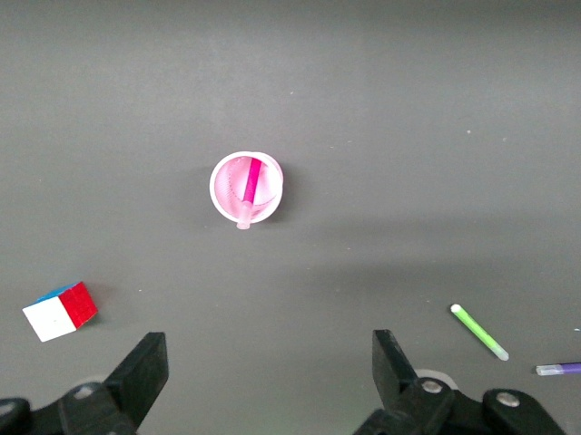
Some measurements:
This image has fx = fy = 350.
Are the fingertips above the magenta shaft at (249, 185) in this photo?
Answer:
no
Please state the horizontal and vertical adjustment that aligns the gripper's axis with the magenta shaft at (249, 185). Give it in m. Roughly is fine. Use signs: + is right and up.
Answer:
(-0.05, 0.08)
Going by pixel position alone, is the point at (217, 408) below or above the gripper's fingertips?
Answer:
below
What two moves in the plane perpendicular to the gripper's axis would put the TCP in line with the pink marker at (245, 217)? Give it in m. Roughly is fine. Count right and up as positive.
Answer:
(-0.05, 0.04)
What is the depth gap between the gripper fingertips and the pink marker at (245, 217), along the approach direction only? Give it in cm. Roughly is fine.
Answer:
28
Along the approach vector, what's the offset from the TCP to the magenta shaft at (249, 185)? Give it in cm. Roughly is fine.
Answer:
32
